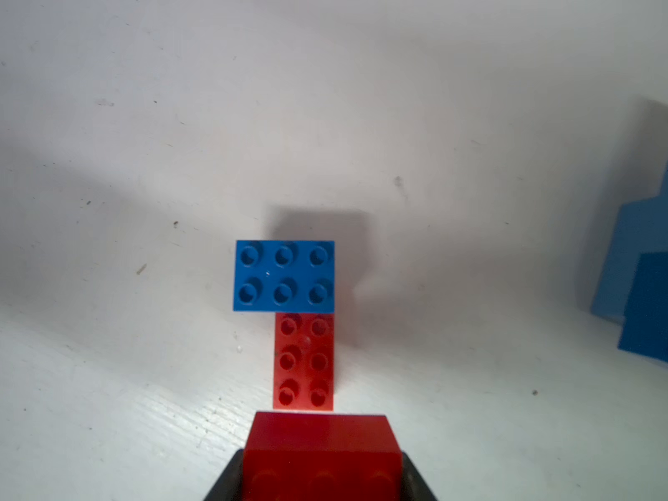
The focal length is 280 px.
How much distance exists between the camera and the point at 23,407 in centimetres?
16.2

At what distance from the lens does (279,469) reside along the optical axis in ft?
0.245

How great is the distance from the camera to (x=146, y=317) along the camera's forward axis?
6.28 inches

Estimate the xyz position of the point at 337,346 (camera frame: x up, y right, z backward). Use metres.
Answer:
(-0.051, 0.002, -0.162)

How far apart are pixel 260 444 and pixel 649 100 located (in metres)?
0.237

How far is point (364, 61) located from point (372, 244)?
3.64 inches

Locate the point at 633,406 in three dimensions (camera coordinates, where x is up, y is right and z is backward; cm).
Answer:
(-8.1, 16.6, -16.5)

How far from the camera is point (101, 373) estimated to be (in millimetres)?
161

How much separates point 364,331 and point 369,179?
0.080 metres

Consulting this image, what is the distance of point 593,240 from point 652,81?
0.082 metres

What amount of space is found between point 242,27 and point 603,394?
275 mm

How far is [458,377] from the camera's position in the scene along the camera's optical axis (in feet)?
0.535

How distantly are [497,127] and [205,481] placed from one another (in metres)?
0.253

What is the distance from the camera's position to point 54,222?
15.6 centimetres

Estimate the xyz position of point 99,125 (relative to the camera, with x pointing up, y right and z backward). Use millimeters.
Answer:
(66, -133, -153)

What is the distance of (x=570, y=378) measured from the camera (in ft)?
0.536

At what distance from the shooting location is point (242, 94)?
153 millimetres

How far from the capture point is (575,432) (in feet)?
0.542
